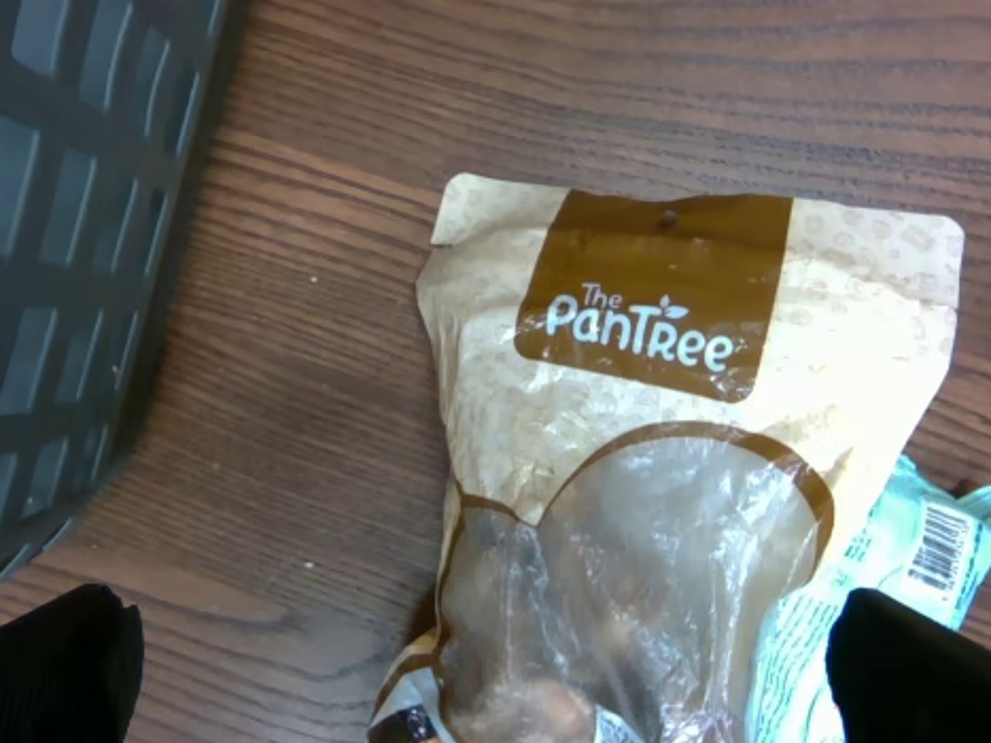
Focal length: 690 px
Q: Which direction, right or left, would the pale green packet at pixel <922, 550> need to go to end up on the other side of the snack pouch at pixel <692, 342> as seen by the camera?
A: left
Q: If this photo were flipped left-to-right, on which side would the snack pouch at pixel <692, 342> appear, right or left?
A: left
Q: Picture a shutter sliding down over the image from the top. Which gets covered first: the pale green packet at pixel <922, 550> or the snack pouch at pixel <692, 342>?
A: the snack pouch
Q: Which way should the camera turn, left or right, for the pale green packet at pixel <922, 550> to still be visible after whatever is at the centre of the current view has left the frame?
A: right
